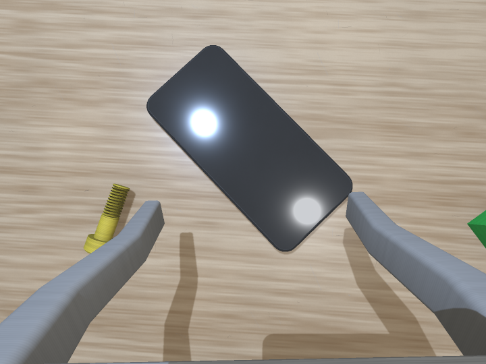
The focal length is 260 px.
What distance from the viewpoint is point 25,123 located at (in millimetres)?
199

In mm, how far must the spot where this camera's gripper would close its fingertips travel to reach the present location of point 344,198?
77

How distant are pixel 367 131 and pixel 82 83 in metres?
0.218

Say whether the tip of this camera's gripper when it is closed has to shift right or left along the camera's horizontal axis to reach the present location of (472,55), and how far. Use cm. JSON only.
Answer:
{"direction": "right", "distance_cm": 16.8}

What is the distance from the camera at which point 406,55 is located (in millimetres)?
200

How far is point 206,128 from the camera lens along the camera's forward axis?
0.189 meters

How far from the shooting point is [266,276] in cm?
18.8

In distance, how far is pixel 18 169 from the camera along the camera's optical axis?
19.6cm

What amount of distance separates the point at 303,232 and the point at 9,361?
15.4 cm

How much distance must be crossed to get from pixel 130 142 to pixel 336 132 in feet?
0.505

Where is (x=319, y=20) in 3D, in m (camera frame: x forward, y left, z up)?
(0.203, -0.059, 0.125)

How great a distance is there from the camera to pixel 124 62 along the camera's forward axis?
202 millimetres

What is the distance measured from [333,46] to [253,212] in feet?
0.460

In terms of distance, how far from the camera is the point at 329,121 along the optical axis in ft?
0.645

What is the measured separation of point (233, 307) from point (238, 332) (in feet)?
0.055

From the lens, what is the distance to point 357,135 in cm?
19.6

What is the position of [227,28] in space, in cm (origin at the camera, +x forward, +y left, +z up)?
(20.3, 1.2, 11.9)

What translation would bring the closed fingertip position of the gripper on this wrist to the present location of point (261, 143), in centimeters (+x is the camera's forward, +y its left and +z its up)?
(4.5, -0.7, 4.3)

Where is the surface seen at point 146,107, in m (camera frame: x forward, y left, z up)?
(0.192, 0.070, 0.054)

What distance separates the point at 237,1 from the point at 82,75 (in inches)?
5.20

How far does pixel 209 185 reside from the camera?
194 mm
